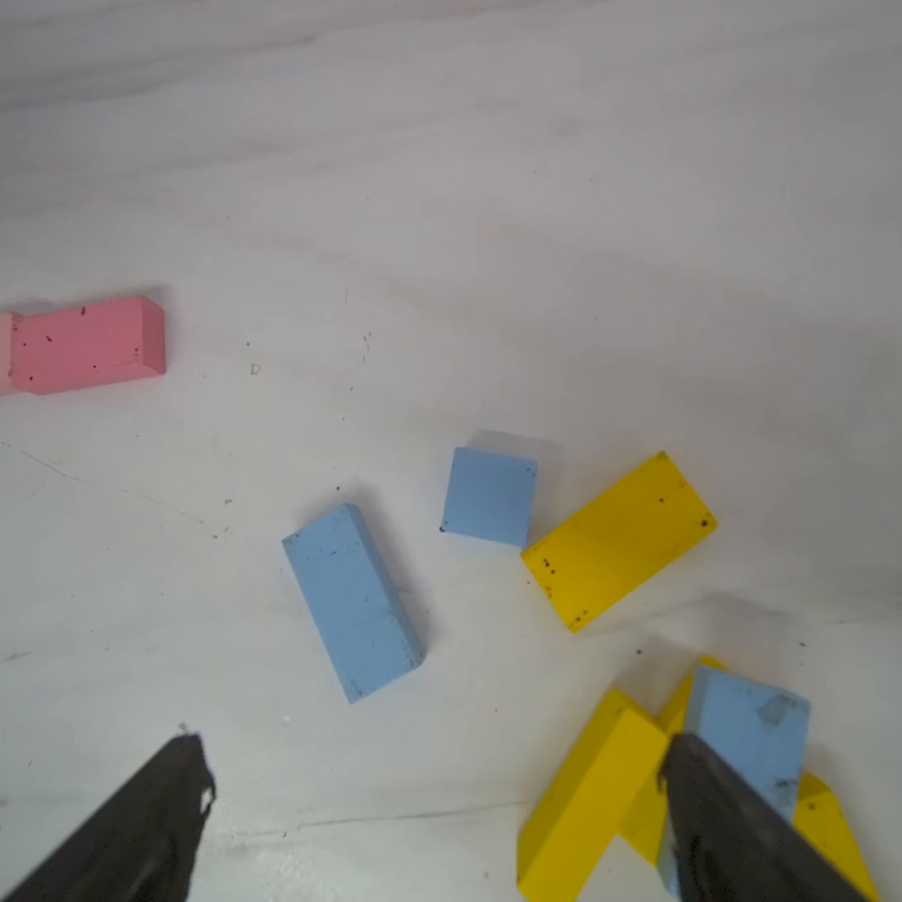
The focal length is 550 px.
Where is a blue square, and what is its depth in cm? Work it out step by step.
Location: (488, 496)
Edges: (447, 488), (533, 505)
Apparent size = sqrt((533 - 447)^2 + (505 - 488)^2) = 88 px
Real size: about 3.1 cm
Depth = focal length * real size / apparent size = 550 * 3.1 / 88 = 19.4 cm
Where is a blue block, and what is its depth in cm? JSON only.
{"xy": [749, 728], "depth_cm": 16.2}
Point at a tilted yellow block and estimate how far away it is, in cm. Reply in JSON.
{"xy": [591, 798], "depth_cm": 16.5}
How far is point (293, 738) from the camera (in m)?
0.209
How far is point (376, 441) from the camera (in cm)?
22.2
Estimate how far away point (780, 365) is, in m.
0.205
